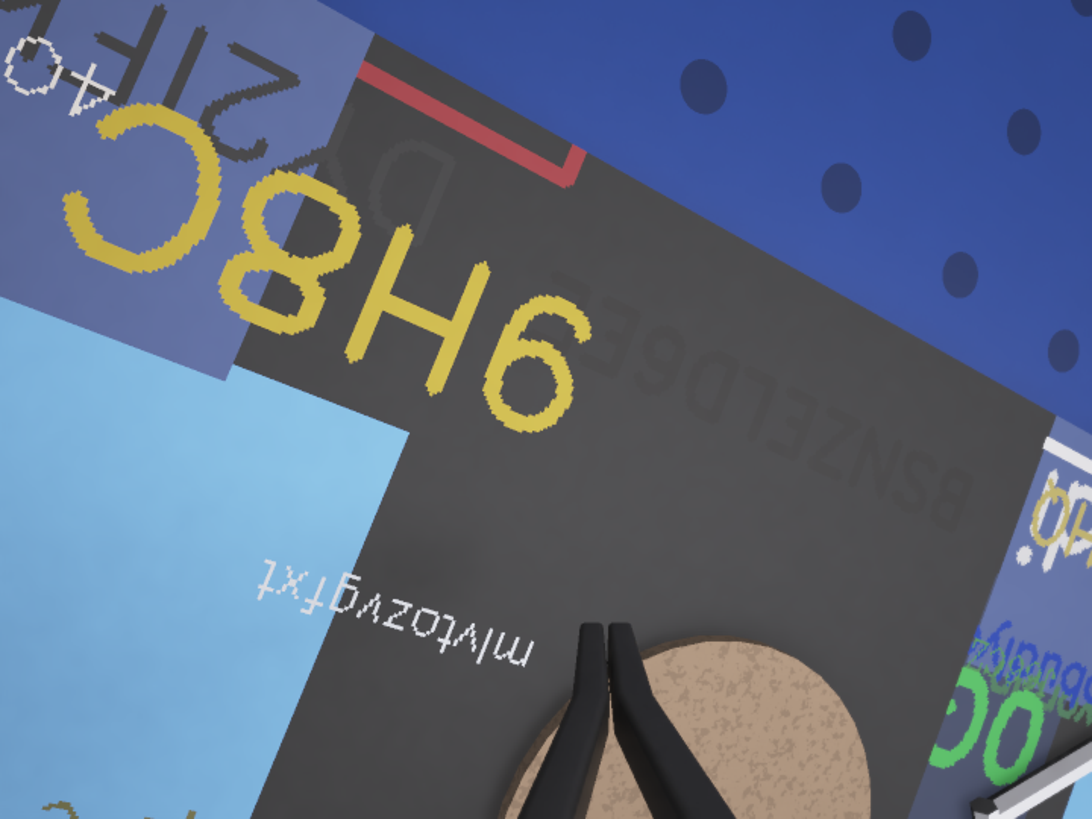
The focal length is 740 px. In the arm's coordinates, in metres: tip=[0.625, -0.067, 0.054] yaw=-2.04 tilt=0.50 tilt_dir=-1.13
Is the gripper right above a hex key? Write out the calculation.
Hex key: at (1036, 784)
Where the gripper would land: (549, 591)
Error right in the image ≈ 0.147 m
Error up in the image ≈ -0.073 m
Image right, in the arm's axes = (cos(yaw), sin(yaw)) = (cos(-2.04), sin(-2.04)) = (-0.452, -0.892)
Image up, in the arm's axes = (-sin(yaw), cos(yaw)) = (0.892, -0.452)
Move = error right × image right + error up × image up = 0.147 × (-0.452, -0.892) + (-0.073) × (0.892, -0.452) = (-0.132, -0.098) m
Goal = tip + move = (0.625, -0.067) + (-0.132, -0.098) = (0.493, -0.165) m
Distance to move = √((-0.132)² + (-0.098)²) = 0.164 m
Lined up (within 0.02 m)? 0.164 ≥ 0.02, so no
